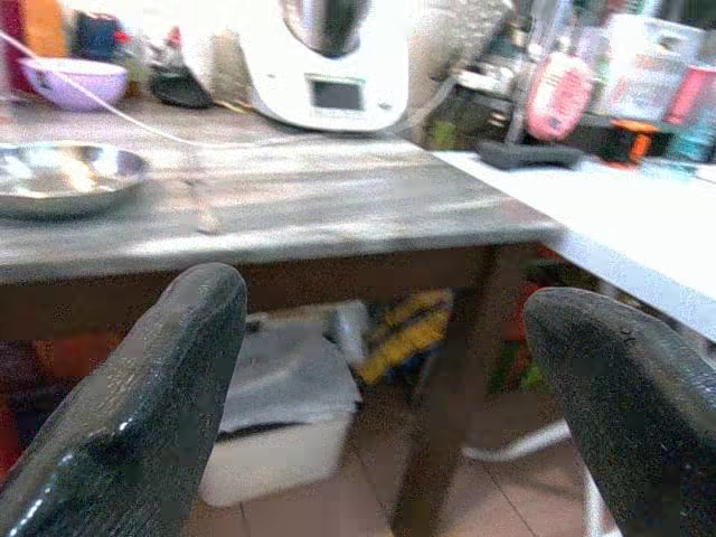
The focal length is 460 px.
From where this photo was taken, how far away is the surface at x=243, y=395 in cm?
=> 82.2
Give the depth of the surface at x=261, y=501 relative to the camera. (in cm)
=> 94.3
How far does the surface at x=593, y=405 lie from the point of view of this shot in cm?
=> 8.0
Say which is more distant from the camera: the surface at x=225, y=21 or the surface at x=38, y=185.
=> surface at x=225, y=21
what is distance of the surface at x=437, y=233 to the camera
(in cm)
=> 46.8
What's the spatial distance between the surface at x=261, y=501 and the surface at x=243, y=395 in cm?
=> 28.3
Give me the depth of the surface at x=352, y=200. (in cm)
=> 51.7
